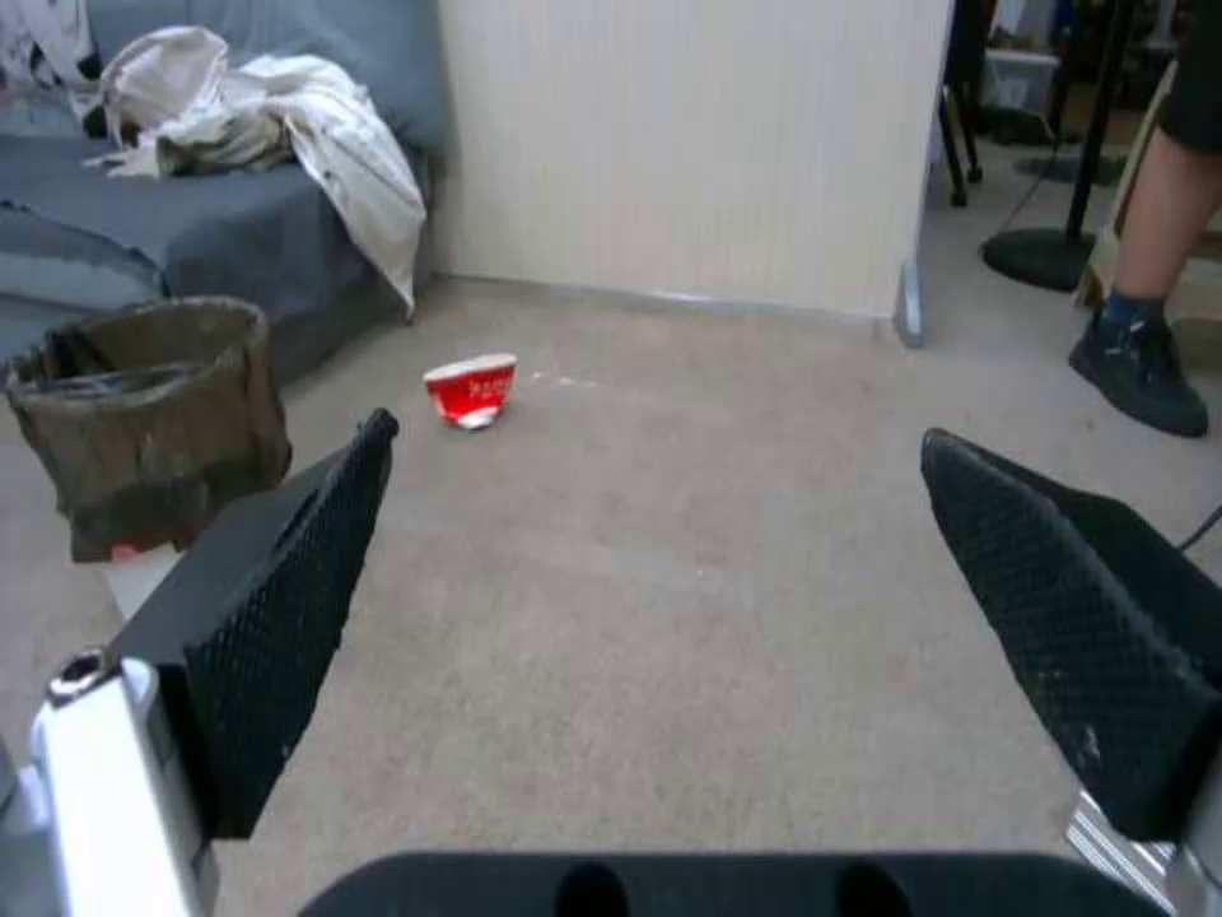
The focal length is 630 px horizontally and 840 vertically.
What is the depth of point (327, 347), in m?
1.283
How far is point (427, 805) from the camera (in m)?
0.560
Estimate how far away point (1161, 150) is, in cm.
97.6
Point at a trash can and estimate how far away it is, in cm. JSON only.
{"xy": [150, 414], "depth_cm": 59.8}
